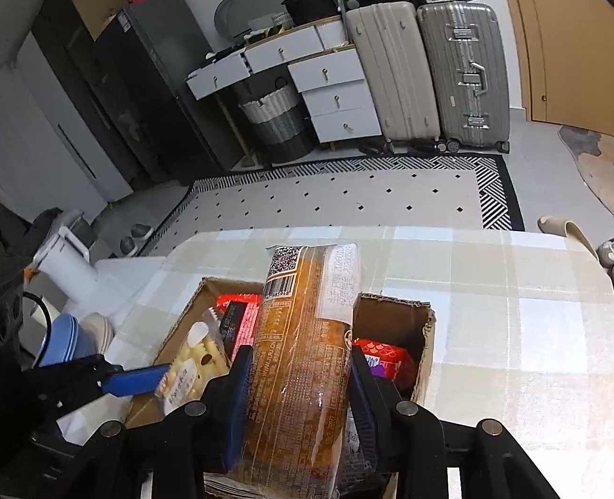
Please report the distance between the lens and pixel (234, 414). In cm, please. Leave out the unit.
7.0
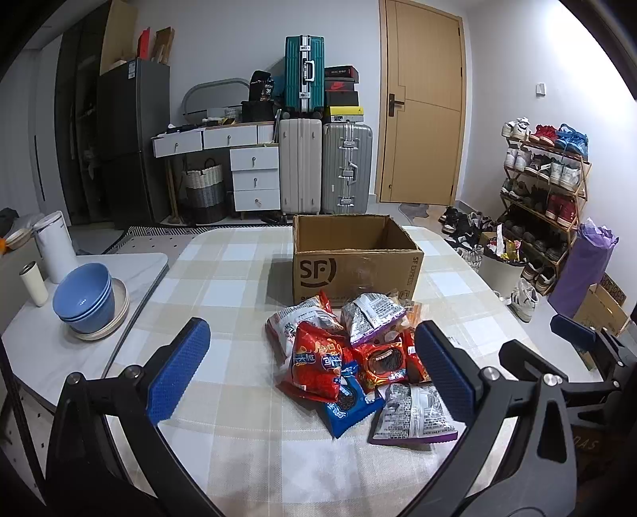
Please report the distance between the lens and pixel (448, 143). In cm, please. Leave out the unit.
208.2
